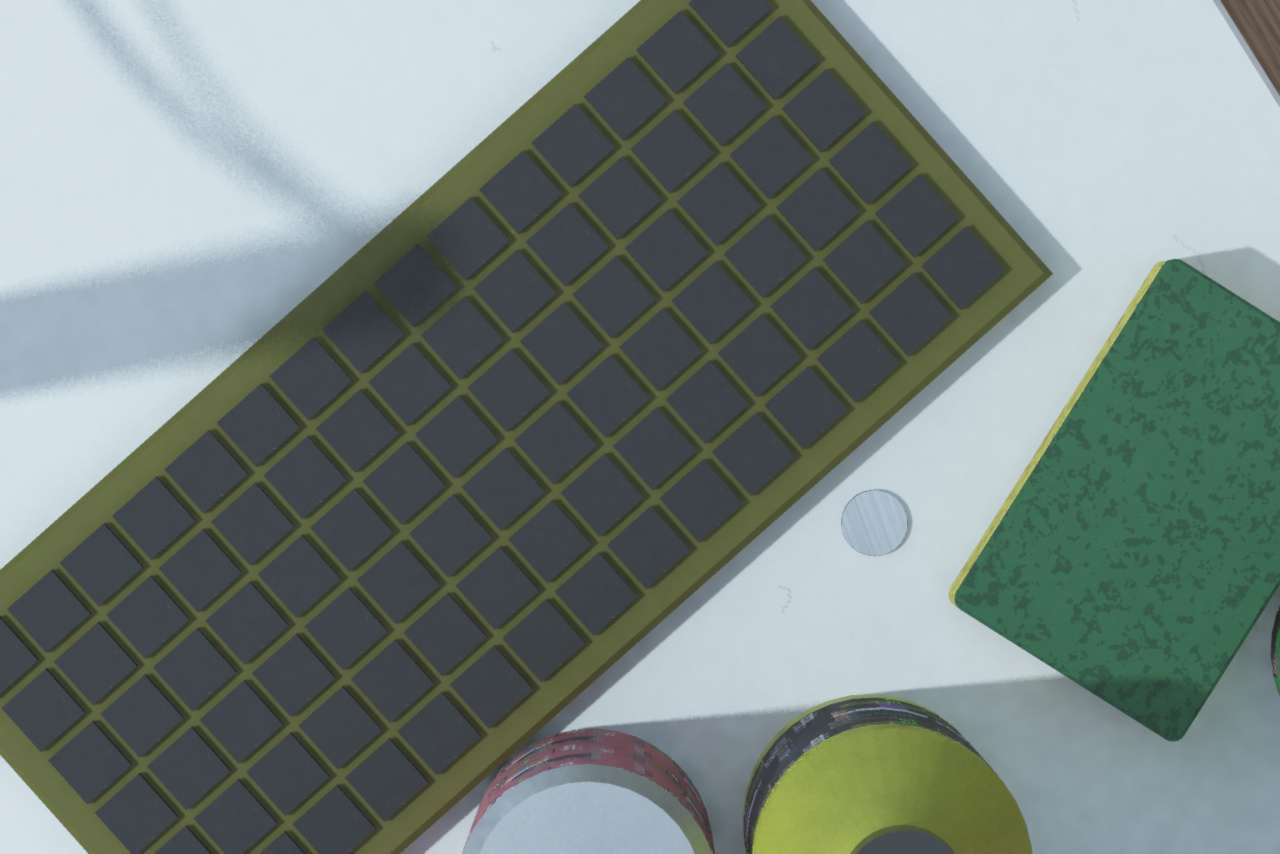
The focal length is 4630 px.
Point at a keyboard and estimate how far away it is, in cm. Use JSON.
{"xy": [497, 444], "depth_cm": 125.8}
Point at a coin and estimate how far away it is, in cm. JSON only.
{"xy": [874, 522], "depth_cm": 127.0}
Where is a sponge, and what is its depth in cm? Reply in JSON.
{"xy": [1147, 508], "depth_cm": 124.1}
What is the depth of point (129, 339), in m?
1.271
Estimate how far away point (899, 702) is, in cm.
124.8
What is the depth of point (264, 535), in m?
1.255
